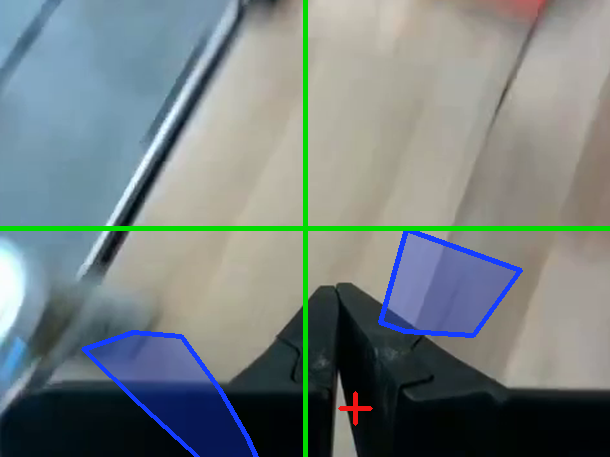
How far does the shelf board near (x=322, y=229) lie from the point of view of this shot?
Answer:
26 cm.
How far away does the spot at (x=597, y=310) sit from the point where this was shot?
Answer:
Estimated at 26 cm.
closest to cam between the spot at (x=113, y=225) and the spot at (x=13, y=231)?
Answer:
That would be the spot at (x=113, y=225).
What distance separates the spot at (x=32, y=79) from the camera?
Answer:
Estimated at 157 cm.
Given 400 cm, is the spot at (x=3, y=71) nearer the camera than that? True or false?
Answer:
True.
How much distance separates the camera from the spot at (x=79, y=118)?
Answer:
Roughly 147 cm from the viewpoint.
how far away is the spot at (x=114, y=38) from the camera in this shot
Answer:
Approximately 155 cm.
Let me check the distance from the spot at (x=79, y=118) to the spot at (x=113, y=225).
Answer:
About 141 cm.
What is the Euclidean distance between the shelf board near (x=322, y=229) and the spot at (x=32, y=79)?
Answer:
About 178 cm.
